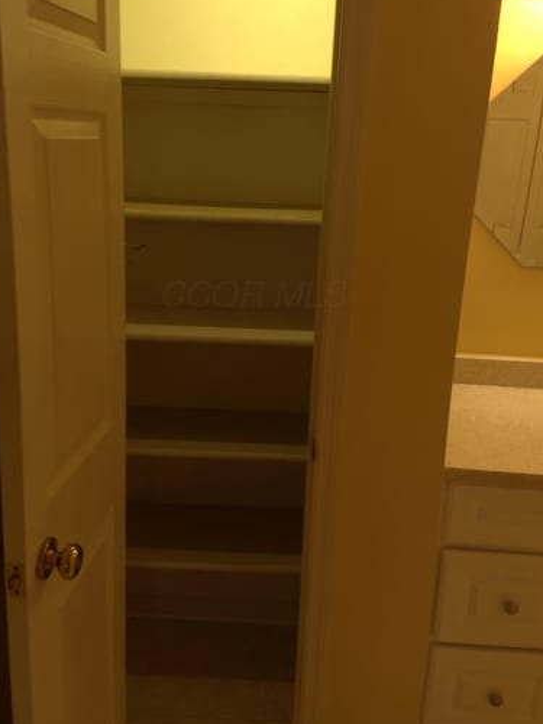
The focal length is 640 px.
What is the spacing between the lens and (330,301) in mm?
1239

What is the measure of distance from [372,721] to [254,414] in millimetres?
925

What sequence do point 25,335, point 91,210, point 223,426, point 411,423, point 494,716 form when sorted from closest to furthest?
point 25,335, point 91,210, point 411,423, point 494,716, point 223,426

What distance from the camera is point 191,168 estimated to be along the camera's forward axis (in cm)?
199

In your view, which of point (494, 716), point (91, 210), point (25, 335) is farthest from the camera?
point (494, 716)

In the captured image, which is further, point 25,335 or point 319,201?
point 319,201

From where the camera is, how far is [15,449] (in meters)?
0.86

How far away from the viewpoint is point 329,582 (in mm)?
1451

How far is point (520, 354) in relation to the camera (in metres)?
1.94

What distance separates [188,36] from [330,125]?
1.09 meters

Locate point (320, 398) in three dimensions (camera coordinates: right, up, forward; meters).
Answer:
(0.10, -0.07, 1.31)

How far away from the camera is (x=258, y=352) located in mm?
2150

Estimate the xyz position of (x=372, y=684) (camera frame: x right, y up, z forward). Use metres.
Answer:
(0.23, -0.74, 1.59)

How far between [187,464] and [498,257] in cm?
119

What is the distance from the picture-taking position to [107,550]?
131 cm

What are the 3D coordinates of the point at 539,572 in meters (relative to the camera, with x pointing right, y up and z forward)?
(0.62, -0.48, 1.57)

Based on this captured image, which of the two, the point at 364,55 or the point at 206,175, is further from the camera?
the point at 206,175

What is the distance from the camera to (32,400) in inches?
34.4

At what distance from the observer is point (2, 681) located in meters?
1.33

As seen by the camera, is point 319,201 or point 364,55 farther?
point 319,201

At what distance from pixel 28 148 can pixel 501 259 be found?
1.46 meters

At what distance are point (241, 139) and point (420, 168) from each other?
0.93 metres

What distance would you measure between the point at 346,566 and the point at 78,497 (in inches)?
25.9
